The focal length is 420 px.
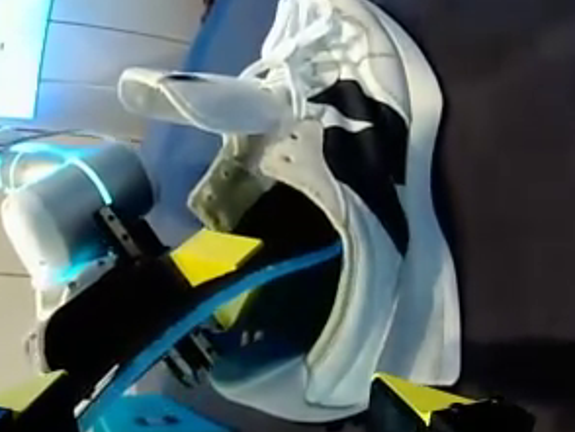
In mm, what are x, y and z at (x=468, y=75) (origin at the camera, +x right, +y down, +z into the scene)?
(106, -79, 212)

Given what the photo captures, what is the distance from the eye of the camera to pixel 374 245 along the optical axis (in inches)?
7.34

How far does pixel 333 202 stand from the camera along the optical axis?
0.183 m

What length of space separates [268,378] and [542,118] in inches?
6.99

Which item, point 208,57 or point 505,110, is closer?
point 505,110

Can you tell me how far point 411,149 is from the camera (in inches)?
8.48

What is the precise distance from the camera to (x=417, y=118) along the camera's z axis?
8.55 inches

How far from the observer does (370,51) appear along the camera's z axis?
0.222 meters

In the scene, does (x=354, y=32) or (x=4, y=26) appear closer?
(x=354, y=32)

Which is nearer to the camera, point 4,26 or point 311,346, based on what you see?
point 311,346

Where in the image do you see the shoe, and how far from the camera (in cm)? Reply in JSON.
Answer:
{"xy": [382, 214], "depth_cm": 19.6}

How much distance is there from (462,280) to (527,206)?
5.4cm

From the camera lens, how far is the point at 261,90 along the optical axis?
20.7cm

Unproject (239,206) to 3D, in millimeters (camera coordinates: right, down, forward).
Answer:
(-26, -5, 220)

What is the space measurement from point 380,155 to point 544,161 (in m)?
0.085

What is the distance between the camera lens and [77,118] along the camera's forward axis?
80.87 inches

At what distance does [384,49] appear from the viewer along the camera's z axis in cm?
22.2

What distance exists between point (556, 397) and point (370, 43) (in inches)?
8.25
